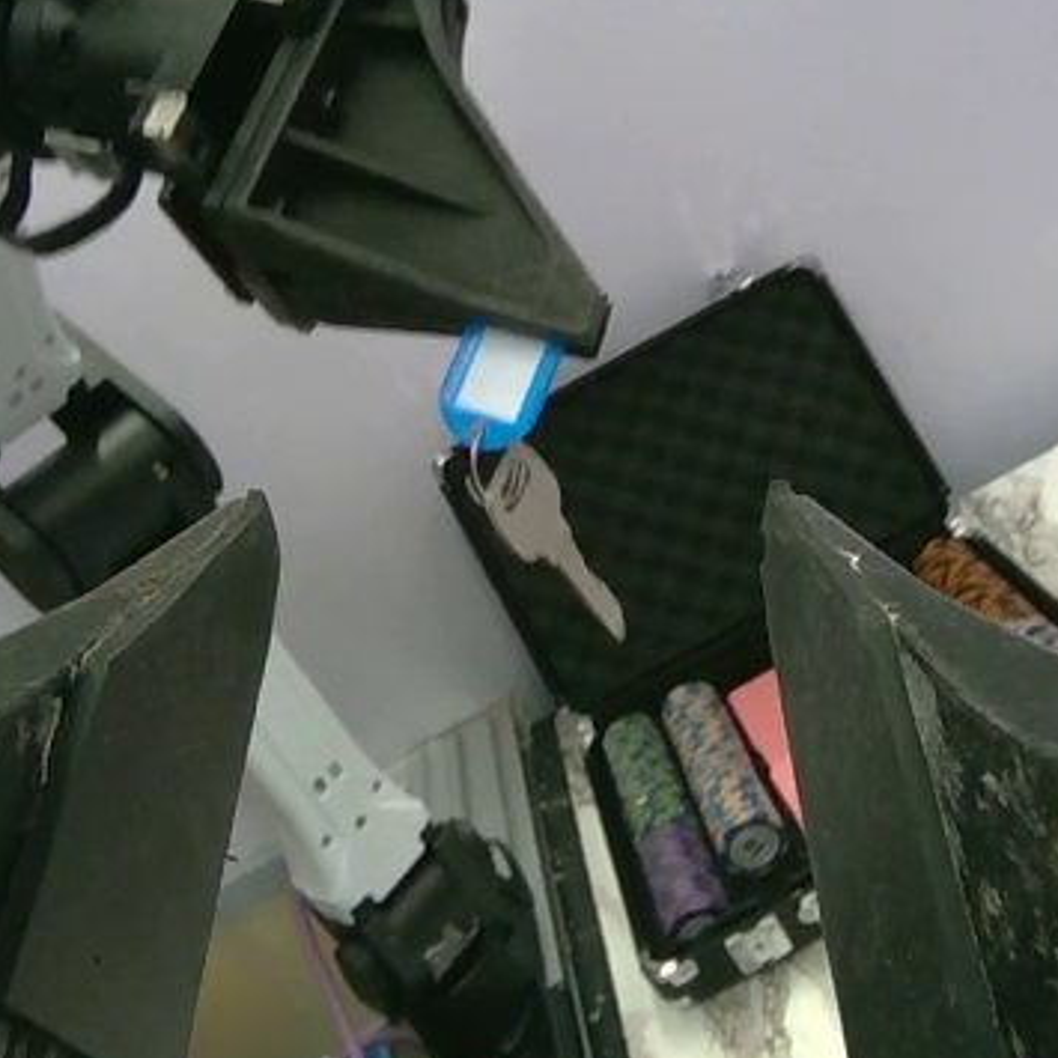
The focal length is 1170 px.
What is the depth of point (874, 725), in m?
0.098
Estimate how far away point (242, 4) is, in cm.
25.8
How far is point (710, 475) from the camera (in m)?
0.799
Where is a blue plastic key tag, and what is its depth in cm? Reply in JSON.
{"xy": [502, 377], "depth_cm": 25.3}
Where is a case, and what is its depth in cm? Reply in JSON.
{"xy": [666, 445], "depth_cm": 80.1}
